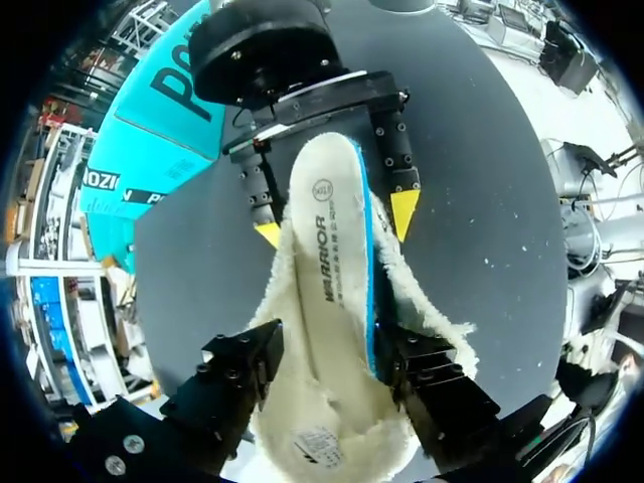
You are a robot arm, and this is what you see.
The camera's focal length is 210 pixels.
> Point (244, 205) to point (327, 103), how far? Give it in mm.
143 millimeters
> How far does point (186, 330) lie from the point of view of this shot? Give it in mm.
238 millimeters
> Compared to point (435, 368), how much farther from the lens is point (244, 205)? Give it in mm.
145 millimeters
> Please report the distance between the lens and point (186, 342). Give it in mm.
239 millimeters
> Which one is farther, camera-wise: point (190, 239) or point (432, 213)?
point (190, 239)
> Point (327, 103) — depth? Give it in mm.
103 millimeters
> Straight-line distance, point (186, 330) to point (432, 213)? Give it in mm.
330 millimeters
> How far does point (435, 368) sit from point (186, 342)? Give it in mm.
318 millimeters
